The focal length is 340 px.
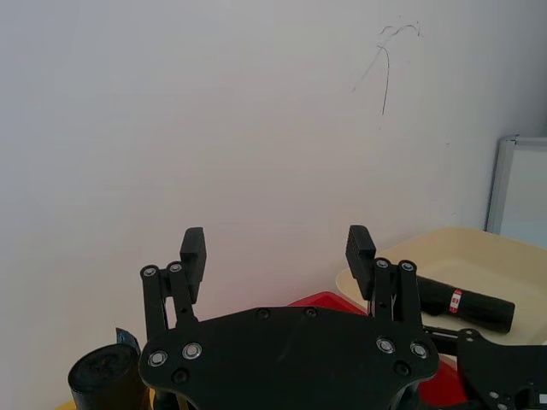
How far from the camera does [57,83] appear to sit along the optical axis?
31.3 cm

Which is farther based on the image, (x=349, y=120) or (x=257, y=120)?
(x=349, y=120)

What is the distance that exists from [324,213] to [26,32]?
42.1 cm

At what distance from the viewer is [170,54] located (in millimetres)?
359

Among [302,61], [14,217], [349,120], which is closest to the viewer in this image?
[14,217]

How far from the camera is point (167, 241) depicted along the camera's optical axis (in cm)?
40.5

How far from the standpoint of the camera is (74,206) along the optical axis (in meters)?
0.344

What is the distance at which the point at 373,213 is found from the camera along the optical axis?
1.981ft

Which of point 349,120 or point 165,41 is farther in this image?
point 349,120

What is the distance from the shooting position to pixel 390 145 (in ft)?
1.912

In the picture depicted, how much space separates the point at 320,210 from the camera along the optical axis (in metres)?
0.535

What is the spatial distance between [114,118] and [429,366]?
0.350 meters

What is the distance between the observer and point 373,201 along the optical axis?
1.955 feet

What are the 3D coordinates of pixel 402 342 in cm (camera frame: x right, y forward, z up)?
(4.1, 10.7, -4.6)

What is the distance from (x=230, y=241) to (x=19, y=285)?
0.232 metres

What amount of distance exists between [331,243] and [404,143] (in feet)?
0.741

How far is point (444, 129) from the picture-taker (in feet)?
2.128

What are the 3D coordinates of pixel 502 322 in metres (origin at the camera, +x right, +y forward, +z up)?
(0.296, 0.432, -0.159)

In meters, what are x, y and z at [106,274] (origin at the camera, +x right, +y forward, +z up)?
(-0.188, 0.374, -0.084)

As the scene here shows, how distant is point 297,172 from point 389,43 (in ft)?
0.840

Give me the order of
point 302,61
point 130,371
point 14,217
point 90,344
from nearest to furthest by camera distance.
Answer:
point 130,371
point 14,217
point 90,344
point 302,61

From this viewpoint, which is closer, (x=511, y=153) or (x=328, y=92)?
(x=328, y=92)
